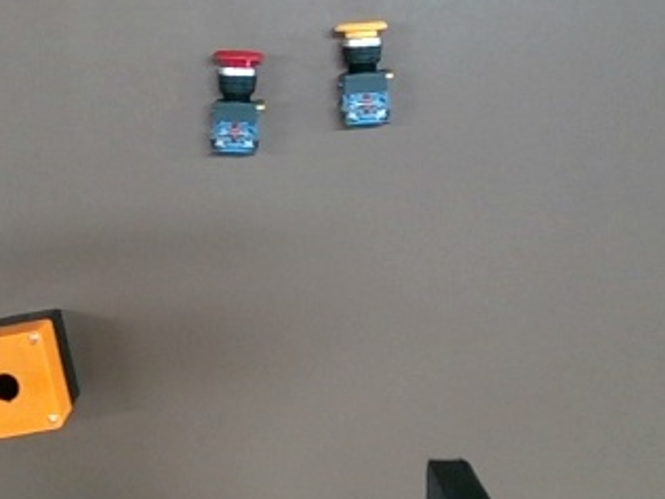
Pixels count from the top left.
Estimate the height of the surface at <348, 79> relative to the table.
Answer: 0.026 m
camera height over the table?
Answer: 0.641 m
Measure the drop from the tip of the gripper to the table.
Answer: 0.486 m
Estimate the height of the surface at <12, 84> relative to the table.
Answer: 0.000 m
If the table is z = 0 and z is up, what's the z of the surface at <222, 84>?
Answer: 0.018 m
